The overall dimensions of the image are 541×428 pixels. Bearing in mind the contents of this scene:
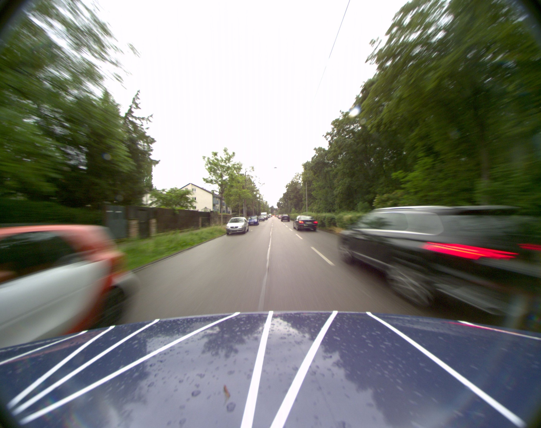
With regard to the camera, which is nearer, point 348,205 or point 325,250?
point 325,250

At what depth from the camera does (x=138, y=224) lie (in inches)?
474

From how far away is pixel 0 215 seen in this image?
6.03 meters

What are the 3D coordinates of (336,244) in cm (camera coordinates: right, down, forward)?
(355, 154, 1038)

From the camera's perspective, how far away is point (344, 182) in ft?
88.2

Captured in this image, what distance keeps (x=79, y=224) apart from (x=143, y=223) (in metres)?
4.08

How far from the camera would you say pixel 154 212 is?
13828 millimetres

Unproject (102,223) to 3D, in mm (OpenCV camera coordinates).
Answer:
(-8571, 392, 9644)

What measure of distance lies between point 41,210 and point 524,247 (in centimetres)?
1236

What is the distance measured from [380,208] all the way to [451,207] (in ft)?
18.6

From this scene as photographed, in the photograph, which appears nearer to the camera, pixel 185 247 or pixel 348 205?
pixel 185 247

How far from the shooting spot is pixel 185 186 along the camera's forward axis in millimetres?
59836

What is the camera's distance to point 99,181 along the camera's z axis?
9.85 metres

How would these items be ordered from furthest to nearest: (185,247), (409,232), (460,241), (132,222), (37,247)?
(132,222) → (185,247) → (409,232) → (460,241) → (37,247)

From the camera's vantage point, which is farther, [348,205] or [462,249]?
[348,205]

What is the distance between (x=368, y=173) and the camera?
100ft

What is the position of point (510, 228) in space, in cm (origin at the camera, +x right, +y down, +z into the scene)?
(247, 13, 197)

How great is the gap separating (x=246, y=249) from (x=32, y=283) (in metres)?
7.38

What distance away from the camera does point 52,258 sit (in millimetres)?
2142

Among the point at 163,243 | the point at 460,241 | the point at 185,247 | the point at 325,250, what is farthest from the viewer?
the point at 185,247

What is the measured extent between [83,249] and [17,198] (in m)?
11.7

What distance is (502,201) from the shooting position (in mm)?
9116

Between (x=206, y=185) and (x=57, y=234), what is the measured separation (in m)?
12.2
